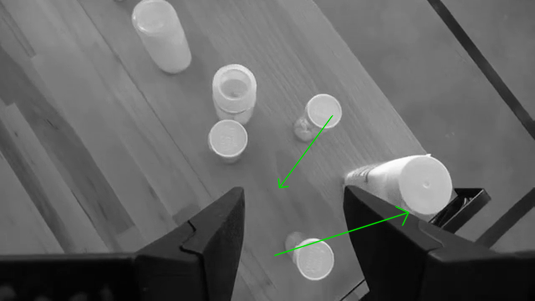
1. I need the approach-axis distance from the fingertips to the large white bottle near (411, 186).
The large white bottle near (411, 186) is 2.4 inches ahead.
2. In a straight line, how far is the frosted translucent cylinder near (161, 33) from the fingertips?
Roughly 6.4 inches.
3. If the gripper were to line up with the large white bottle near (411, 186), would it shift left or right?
Right, that's it.
